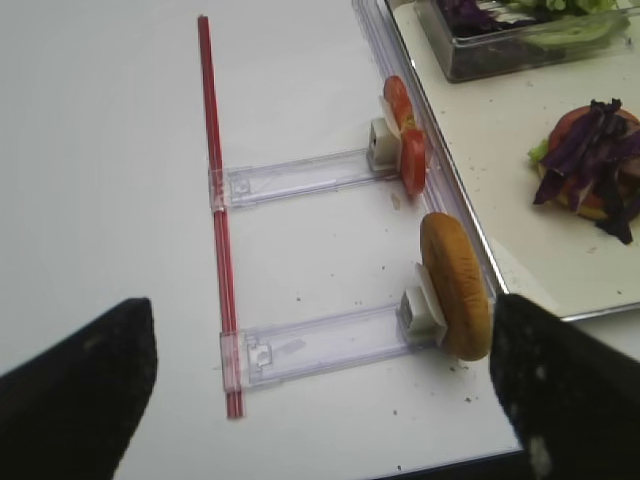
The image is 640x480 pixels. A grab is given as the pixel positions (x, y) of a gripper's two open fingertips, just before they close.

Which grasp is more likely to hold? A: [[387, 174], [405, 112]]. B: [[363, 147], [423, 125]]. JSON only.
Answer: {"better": "B", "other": "finger_hits_object"}

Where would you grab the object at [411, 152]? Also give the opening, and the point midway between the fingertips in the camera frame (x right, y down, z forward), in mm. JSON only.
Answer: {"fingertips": [[365, 155], [429, 134]], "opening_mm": 53, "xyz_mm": [59, -55, 374]}

